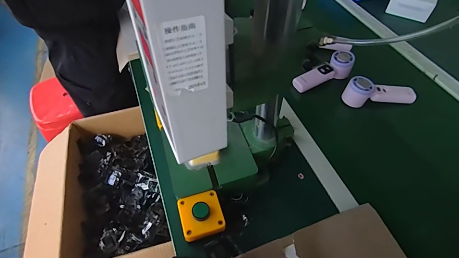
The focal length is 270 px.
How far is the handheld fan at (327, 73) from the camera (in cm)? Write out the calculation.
Endpoints: (298, 92), (354, 55)
True size ≈ 17.0 cm
Apparent size = √((354 − 298)² + (92 − 55)²) = 67 px
Distance from the camera = focal length × true size / apparent size = 270 × 17.0 / 67 = 68.5 cm
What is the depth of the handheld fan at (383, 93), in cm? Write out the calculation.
Endpoints: (341, 93), (415, 93)
True size ≈ 17.7 cm
Apparent size = 415 − 341 = 74 px
Distance from the camera = focal length × true size / apparent size = 270 × 17.7 / 74 = 64.6 cm
